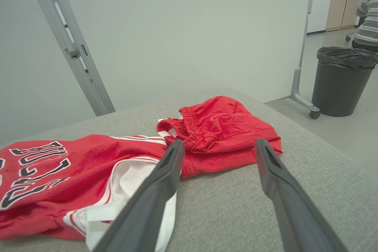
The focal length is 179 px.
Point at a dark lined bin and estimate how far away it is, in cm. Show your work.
Location: (342, 87)
Endpoints: (343, 116), (350, 48)
Size in the image = sqrt((350 - 343)^2 + (116 - 48)^2) = 68 px
True size: about 36.9 cm
Distance from the camera = focal length * true size / size in the image = 179 * 36.9 / 68 = 97.1 cm
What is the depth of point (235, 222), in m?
0.20
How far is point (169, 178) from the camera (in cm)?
8.3
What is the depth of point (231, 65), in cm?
84.8
